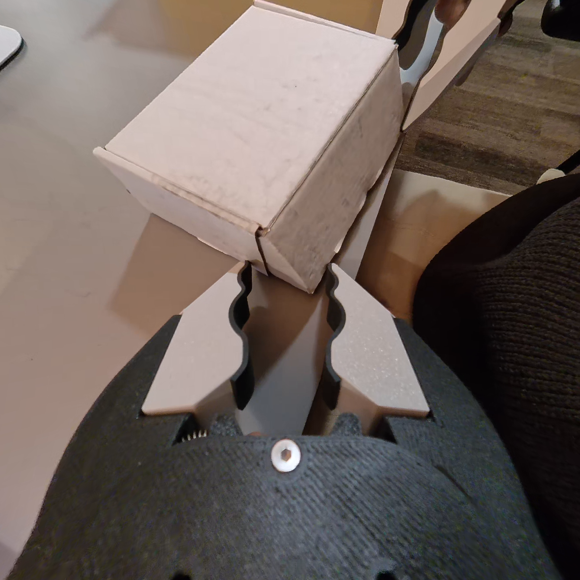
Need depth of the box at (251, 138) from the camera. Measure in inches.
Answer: 4.9 in.
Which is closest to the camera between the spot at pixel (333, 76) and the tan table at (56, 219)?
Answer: The spot at pixel (333, 76).
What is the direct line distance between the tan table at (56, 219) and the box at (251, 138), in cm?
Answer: 16.2 cm.
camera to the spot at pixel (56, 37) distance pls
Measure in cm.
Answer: 24.8 cm.
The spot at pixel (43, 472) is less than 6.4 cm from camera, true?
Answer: No.
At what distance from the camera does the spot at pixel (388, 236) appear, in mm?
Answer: 256 mm.
